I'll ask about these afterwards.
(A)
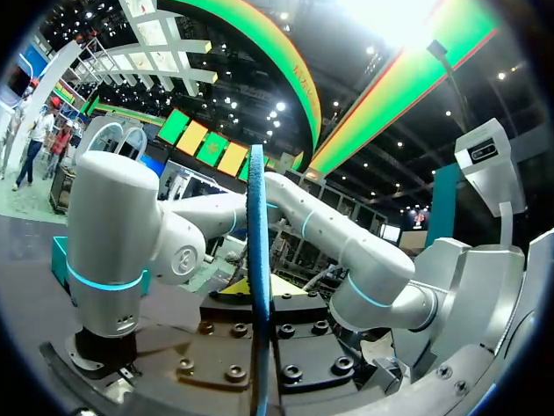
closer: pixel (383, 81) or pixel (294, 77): Pixel (383, 81)
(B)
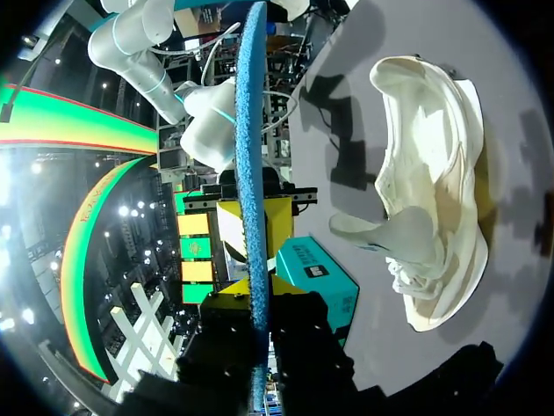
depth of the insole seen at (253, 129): 6 centimeters
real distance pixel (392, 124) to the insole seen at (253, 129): 16 centimeters
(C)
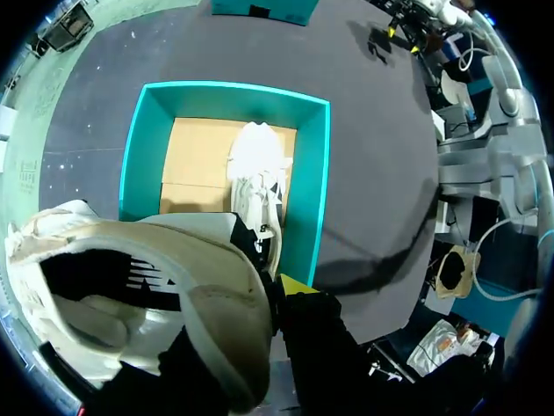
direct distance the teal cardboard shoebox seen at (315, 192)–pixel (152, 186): 29 centimeters
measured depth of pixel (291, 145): 38 centimeters
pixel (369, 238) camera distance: 45 centimeters
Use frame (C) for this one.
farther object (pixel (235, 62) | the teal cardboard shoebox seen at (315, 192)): Pixel (235, 62)
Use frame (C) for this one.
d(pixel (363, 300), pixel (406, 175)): 41 centimeters
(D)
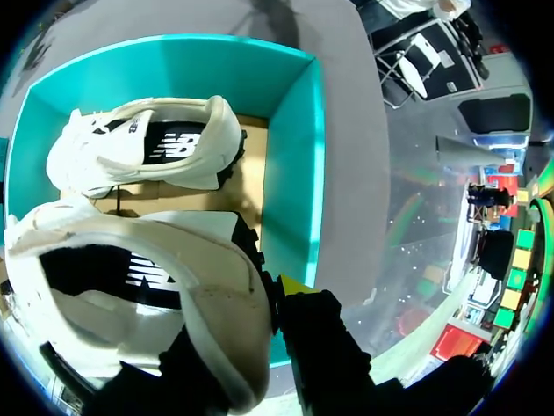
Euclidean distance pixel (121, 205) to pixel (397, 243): 179 centimeters
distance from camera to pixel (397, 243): 139 centimeters
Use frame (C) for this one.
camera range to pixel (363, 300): 47 centimeters
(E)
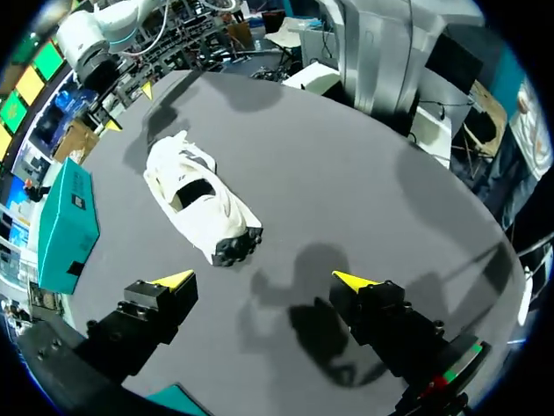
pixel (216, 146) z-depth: 34 centimeters
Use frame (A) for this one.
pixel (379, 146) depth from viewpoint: 544 centimeters
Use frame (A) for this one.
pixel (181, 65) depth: 397 centimeters
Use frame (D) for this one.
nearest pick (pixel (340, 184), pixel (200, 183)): Pixel (200, 183)
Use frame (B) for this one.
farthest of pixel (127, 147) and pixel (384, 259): Pixel (127, 147)
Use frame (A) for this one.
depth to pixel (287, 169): 240 centimeters
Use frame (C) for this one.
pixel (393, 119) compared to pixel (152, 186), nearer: Pixel (152, 186)
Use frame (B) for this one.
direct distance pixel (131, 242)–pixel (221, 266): 365 centimeters
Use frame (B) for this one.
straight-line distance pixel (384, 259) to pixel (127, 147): 580 centimeters
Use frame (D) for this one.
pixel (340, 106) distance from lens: 30 centimeters
